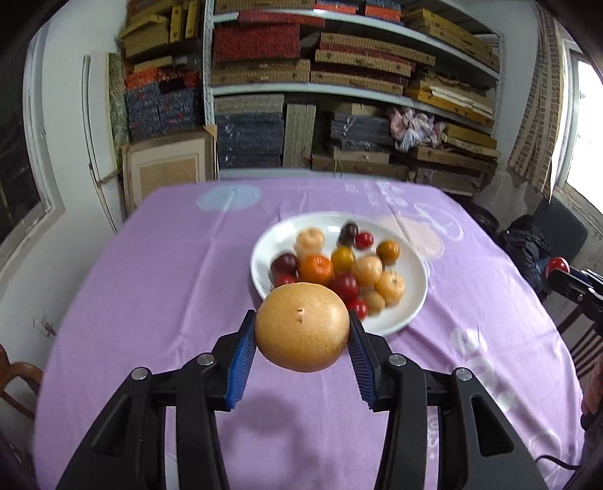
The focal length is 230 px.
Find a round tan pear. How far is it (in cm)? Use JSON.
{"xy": [302, 322], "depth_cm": 8.9}
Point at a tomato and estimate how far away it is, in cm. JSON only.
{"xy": [365, 239], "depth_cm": 37.3}
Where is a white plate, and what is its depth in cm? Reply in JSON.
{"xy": [277, 240], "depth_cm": 37.2}
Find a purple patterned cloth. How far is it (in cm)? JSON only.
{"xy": [170, 285], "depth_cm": 31.8}
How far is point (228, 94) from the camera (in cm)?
101.7
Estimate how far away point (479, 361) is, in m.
0.23
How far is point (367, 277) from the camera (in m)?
0.29
